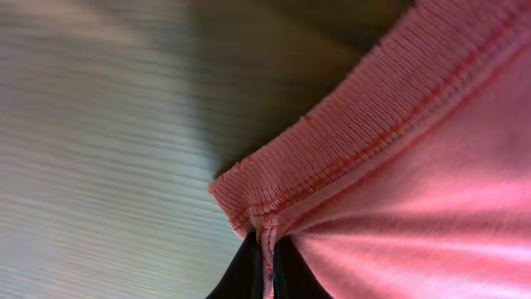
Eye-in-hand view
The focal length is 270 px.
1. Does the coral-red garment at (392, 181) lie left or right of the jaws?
Right
